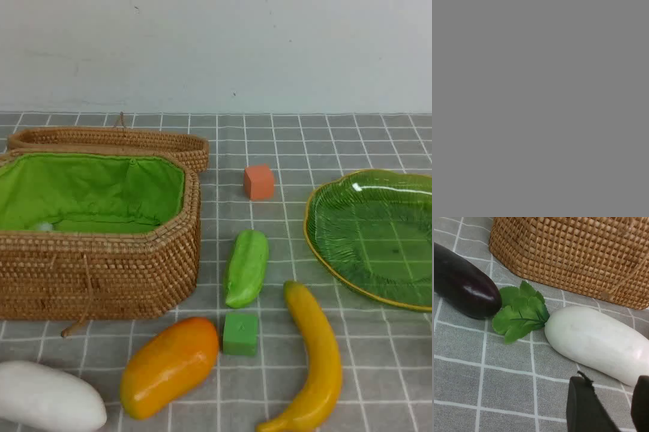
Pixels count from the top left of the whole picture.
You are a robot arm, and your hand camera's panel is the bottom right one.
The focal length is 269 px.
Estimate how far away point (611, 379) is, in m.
0.28
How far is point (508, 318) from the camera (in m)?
0.25
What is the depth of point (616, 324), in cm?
25.2
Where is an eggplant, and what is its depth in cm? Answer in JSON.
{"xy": [445, 273], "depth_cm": 25.0}
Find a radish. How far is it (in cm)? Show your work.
Location: (603, 345)
Opposite edges: (597, 370), (619, 321)
Size in pixels = sqrt((619 - 597)^2 + (370 - 321)^2) = 54 px
True size: about 5.1 cm
Distance from the camera = focal length * true size / size in pixels = 269 * 5.1 / 54 = 25.4 cm
